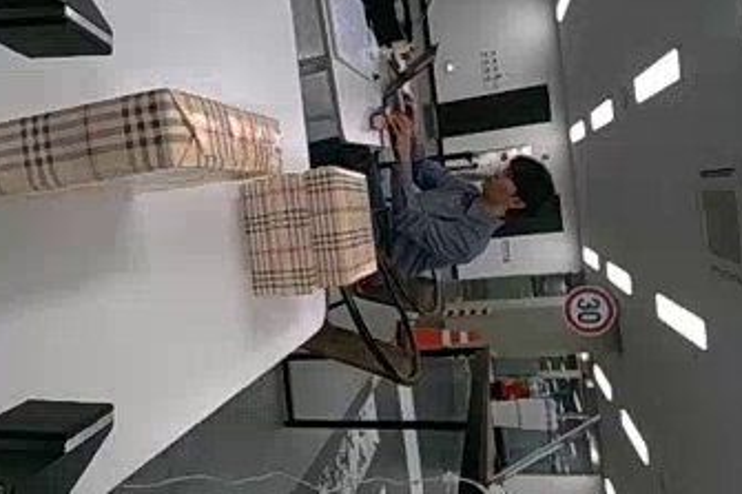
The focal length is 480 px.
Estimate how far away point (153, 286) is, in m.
0.323
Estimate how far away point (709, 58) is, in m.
3.655
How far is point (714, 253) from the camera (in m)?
3.806
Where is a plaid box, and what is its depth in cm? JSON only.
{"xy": [308, 222], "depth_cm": 41.6}
